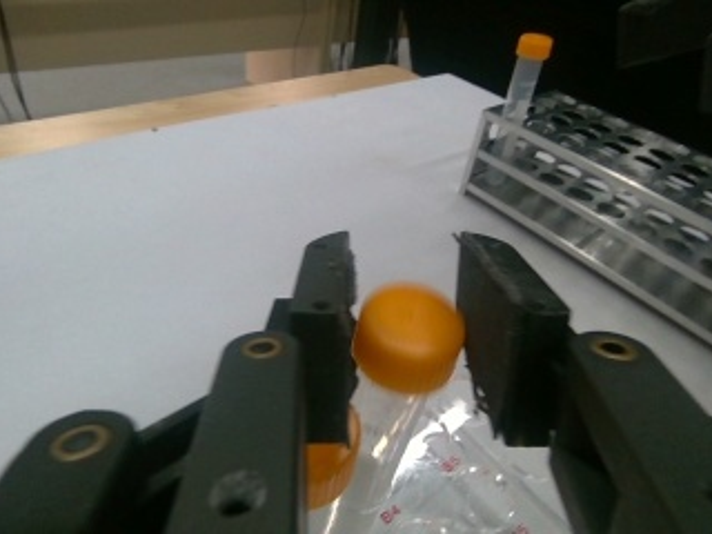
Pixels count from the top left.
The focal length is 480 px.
| d(the point at <581, 190>, the held tube at <408, 339>) | 29.7 cm |
| the held tube at <408, 339> camera range | 9.0 cm |
| the point at <581, 190>-the point at <110, 96> closer to camera | The point at <581, 190> |
